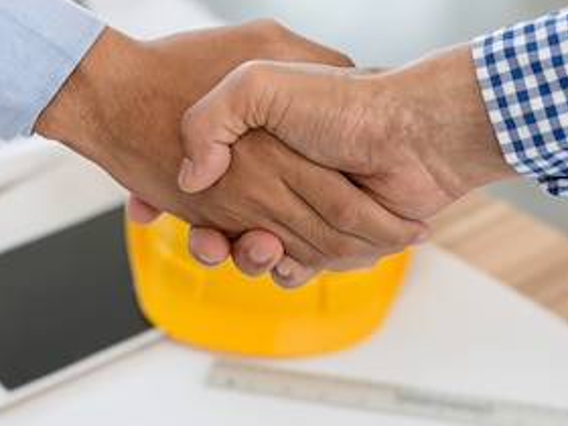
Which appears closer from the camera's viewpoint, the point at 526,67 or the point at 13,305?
the point at 526,67

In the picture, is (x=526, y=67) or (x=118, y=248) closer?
(x=526, y=67)

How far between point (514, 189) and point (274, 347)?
4.33 ft

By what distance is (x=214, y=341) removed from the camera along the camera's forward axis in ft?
4.15

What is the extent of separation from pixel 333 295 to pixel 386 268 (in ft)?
0.20

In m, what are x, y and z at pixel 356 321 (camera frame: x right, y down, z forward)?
(0.06, 0.09, 1.26)

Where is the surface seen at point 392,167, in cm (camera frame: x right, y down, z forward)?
(9, -4, 124)

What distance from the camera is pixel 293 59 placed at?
1337 mm

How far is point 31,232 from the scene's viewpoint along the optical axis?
141cm

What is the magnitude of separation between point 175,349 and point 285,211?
15cm

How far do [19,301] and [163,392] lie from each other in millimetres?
181

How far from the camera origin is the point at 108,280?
1.35 m

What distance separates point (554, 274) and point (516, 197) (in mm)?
1134

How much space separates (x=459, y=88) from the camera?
3.83 ft

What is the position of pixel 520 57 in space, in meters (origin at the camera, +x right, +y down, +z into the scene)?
(0.17, -0.11, 1.11)

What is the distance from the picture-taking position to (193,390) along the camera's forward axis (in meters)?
1.23

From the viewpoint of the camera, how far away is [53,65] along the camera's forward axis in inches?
48.8

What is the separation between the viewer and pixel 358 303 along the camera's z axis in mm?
1259

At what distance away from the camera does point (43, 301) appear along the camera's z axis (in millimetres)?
1328

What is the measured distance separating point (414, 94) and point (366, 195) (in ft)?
0.35
